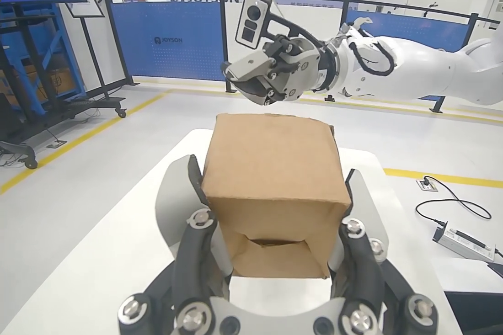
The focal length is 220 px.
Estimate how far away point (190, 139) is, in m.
0.656
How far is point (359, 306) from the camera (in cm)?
6.3
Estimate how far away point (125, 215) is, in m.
0.399
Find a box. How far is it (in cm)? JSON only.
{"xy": [275, 189], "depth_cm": 9.5}
